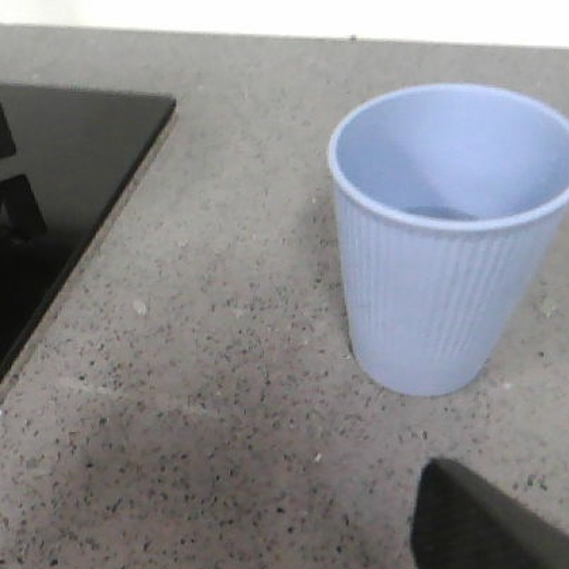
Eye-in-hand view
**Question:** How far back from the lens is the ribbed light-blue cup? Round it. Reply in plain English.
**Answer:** Approximately 28 cm.

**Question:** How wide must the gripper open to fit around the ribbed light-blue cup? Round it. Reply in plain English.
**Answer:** Somewhere near 8 cm.

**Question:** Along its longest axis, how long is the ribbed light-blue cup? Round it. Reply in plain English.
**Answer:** It's 11 cm long.

